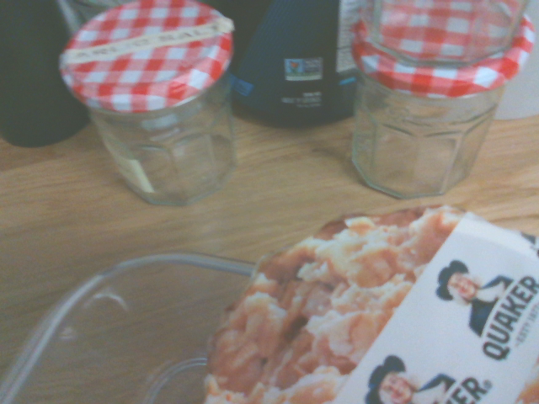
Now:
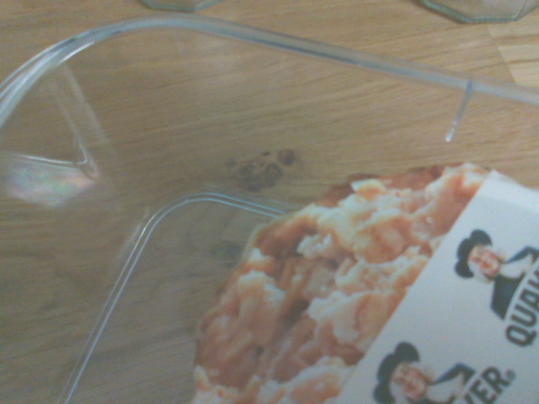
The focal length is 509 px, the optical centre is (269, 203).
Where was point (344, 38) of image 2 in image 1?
[307, 218]
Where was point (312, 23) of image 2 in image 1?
[280, 207]
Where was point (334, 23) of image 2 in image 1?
[298, 206]
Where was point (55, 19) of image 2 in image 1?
[75, 219]
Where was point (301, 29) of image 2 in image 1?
[273, 212]
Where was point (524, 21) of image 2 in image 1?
[449, 193]
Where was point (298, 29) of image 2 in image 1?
[270, 213]
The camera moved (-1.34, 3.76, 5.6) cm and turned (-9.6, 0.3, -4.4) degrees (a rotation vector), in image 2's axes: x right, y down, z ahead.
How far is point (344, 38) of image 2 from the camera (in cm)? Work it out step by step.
Same point in image 1: (307, 218)
Lens distortion: small
Corrected for the turn = (307, 218) rotated by (9.6, -0.3, 4.4) degrees = (307, 135)
Disparity in y = 135 - 38 = 97 px
Pixels from centre = 135 - 203 = -68 px
Depth = (focal length * move down - pixels from centre * move ahead) / disparity = (509 * 3.76 - (-68) * 5.6) / 97 = (1913.84 - (-380.8)) / 97 = 2294.64 / 97 = 23.7 cm
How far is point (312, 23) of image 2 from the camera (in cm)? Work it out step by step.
Same point in image 1: (280, 207)
Lens distortion: small
Corrected for the turn = (280, 207) rotated by (9.6, -0.3, 4.4) degrees = (280, 122)
Disparity in y = 122 - 23 = 99 px
Pixels from centre = 122 - 203 = -81 px
Depth = (focal length * move down - pixels from centre * move ahead) / disparity = (509 * 3.76 - (-81) * 5.6) / 99 = (1913.84 - (-453.6)) / 99 = 2367.44 / 99 = 23.9 cm
